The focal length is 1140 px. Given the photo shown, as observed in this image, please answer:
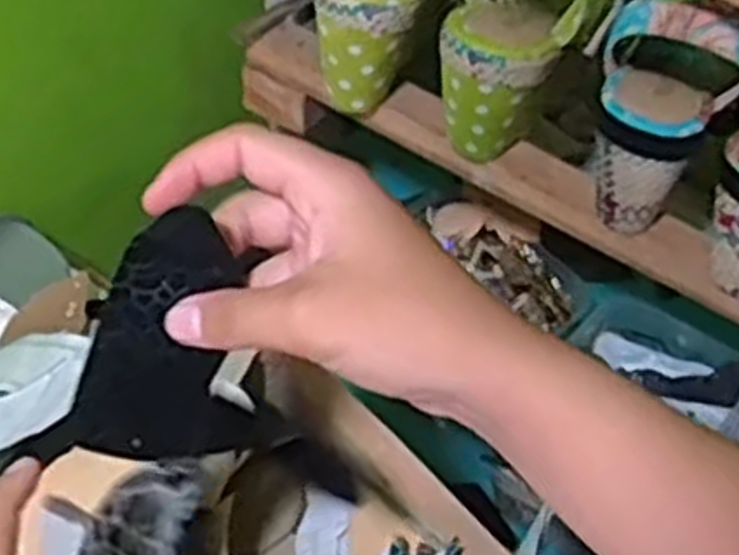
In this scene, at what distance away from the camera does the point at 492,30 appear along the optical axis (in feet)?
2.08

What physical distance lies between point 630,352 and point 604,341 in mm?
22

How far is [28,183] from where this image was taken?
753mm

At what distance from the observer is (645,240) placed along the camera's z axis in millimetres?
672

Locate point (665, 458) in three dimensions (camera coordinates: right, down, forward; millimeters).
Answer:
(93, 57, 357)

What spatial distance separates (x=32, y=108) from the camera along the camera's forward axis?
2.369ft

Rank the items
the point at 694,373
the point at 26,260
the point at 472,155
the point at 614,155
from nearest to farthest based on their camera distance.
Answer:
the point at 614,155 < the point at 472,155 < the point at 26,260 < the point at 694,373

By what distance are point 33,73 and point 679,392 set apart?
0.49 m

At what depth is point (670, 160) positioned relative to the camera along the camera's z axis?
621 mm

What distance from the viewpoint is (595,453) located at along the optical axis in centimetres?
35.8

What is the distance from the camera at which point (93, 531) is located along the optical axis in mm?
517

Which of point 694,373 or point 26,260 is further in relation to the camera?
point 694,373

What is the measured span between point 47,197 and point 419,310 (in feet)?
1.59

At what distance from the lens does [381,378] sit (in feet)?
1.16

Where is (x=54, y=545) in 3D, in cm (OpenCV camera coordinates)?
(-14.5, 12.3, 51.8)

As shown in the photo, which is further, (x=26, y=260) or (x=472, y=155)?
(x=26, y=260)

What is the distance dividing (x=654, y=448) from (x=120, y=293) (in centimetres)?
18.0

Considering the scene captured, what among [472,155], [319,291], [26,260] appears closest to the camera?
[319,291]

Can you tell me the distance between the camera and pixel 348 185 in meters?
0.36

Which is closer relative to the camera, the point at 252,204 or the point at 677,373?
the point at 252,204

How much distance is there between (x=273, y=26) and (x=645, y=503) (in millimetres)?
487

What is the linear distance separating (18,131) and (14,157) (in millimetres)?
18

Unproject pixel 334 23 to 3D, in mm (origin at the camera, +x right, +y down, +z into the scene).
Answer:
(-20, -144, 661)
